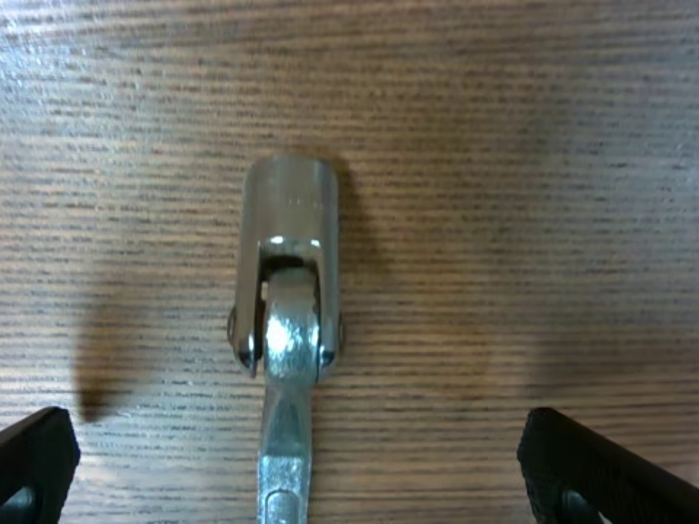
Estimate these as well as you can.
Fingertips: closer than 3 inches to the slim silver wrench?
Yes.
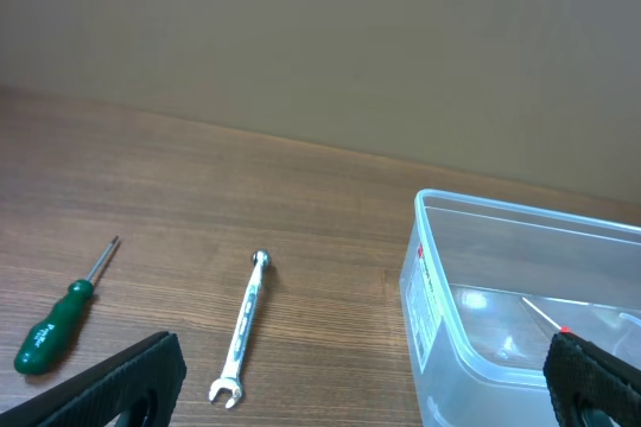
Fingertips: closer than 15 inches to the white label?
Yes.
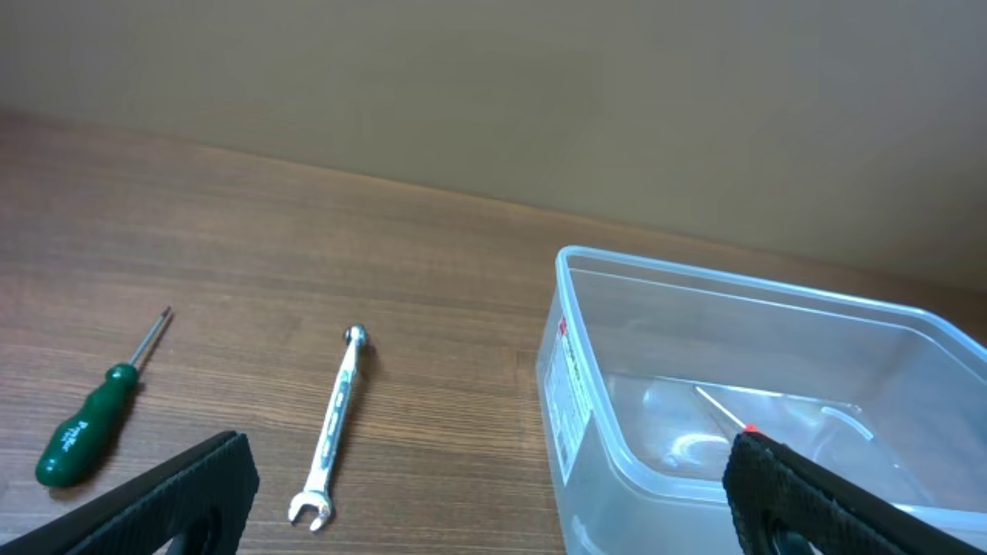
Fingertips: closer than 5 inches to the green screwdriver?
No.
